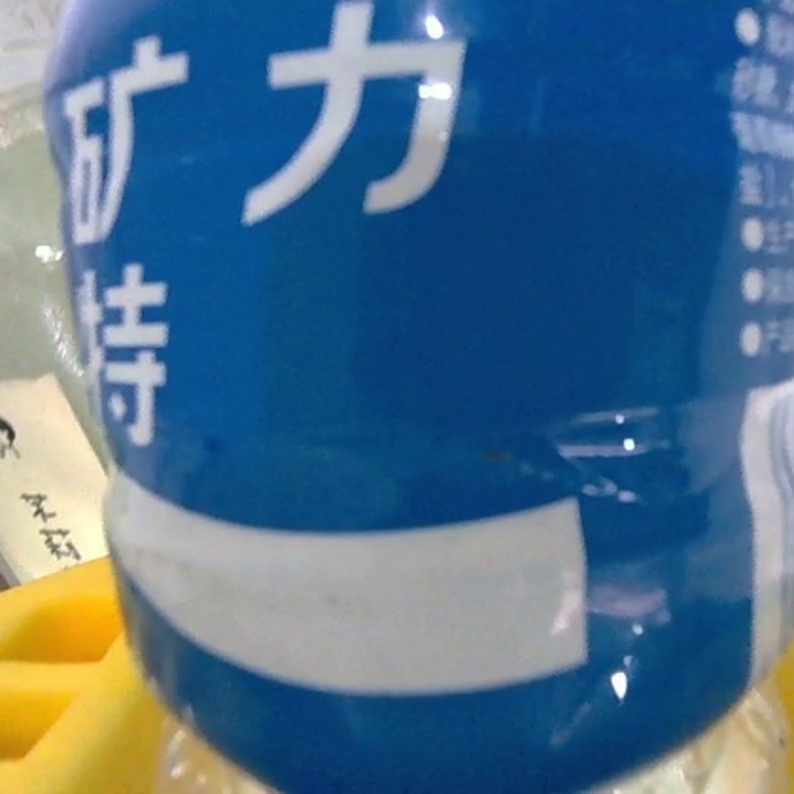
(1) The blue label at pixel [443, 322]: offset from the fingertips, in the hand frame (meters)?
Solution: 0.003m to the left, 0.047m up, 0.020m back
